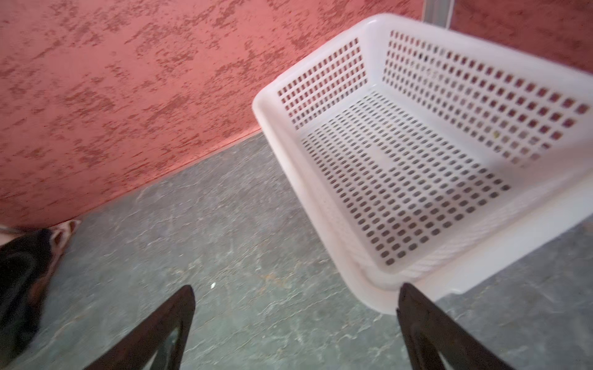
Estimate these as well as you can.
### Quick one: depth of point (115,325)?
About 35.2 cm

### Say which is more distant from the camera: point (498,339) or point (256,241).
Point (256,241)

### Find out if point (72,44) is farther than 70 cm from the camera
No

### For this photo, is point (363,220) or point (330,83) closer to the camera?
Point (363,220)

### Depth to point (293,346), please.
About 24.7 cm

### If I drew a straight line from point (330,83) to point (256,241), how long would it be?
About 29.4 cm

